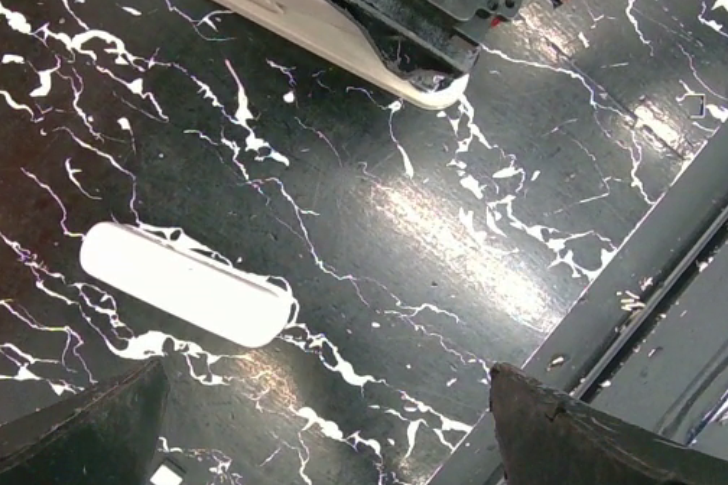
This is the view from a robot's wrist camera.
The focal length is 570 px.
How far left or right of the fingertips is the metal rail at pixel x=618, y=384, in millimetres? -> 167 millimetres to the right.
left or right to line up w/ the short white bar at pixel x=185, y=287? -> Left.
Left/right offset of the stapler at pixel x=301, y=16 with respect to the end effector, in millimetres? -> 14 millimetres to the left.
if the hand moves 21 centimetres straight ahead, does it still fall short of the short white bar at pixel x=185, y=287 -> No.
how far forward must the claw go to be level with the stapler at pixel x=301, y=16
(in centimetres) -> 19.6 centimetres.
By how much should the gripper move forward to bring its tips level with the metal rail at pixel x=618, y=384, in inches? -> 3.6 inches.
